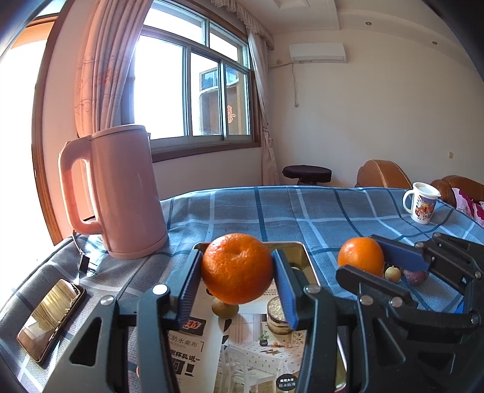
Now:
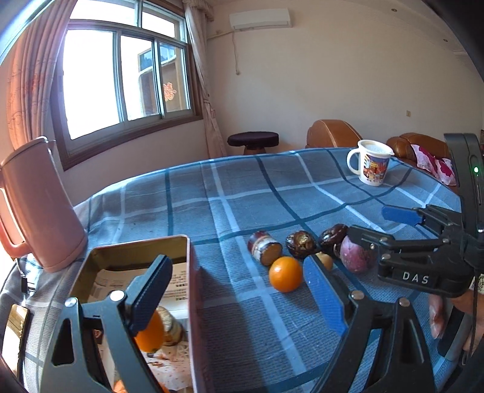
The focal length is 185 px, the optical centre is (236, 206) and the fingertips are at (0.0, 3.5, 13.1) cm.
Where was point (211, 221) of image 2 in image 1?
[302, 237]
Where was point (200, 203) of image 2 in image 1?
[289, 222]
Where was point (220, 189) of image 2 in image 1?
[305, 212]
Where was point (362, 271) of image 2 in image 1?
[420, 282]
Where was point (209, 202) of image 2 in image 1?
[297, 222]
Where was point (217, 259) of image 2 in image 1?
[314, 267]
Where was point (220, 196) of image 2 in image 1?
[306, 218]
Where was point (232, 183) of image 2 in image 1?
[315, 209]
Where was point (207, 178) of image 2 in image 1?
[293, 202]
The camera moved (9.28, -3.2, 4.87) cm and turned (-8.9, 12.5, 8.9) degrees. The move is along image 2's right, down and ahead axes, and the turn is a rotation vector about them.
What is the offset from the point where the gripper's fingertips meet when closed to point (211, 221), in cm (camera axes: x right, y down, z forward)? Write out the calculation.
Same point in image 1: (302, 237)
Lens distortion: too large to triangulate
Depth by eye ≈ 30.3 cm
Right of the camera = (x - centre x) × depth / focal length = (211 - 236) × 30.3 / 185 = -4.1 cm
Down from the camera = (y - centre y) × depth / focal length = (221 - 206) × 30.3 / 185 = 2.5 cm
From the fingertips = (right, down, depth) - fingertips = (-4.1, 2.5, 30.3) - (0.0, 3.5, 13.1) = (-4.1, -1.0, 17.2) cm
If I closed now, would that point be between the fingertips? no
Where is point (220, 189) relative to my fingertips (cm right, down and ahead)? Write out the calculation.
Same point in image 1: (305, 212)
Lens distortion: too large to triangulate
Depth by eye ≈ 36.4 cm
Right of the camera ≈ -3.3 cm
Down from the camera ≈ -3.4 cm
From the fingertips = (right, down, depth) - fingertips = (-3.3, -3.4, 36.4) - (0.0, 3.5, 13.1) = (-3.3, -6.9, 23.3) cm
If I closed now, would that point be between the fingertips? no
